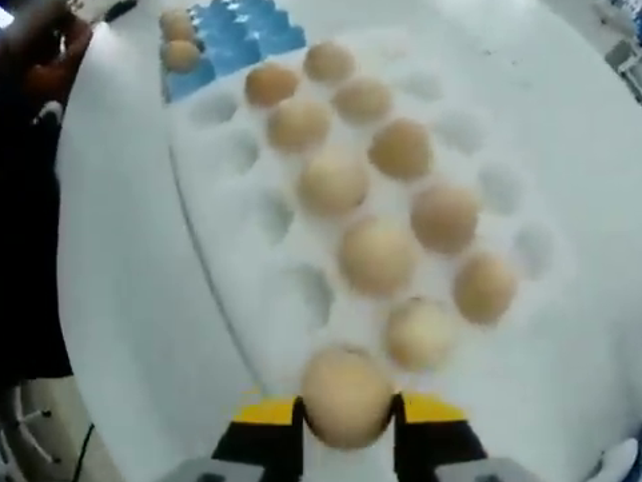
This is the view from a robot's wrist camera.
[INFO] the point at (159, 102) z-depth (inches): 9.7
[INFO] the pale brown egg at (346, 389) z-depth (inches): 3.9
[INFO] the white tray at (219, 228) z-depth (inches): 6.7
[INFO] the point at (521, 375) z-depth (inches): 6.1
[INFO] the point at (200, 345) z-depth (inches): 7.0
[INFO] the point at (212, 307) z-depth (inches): 7.3
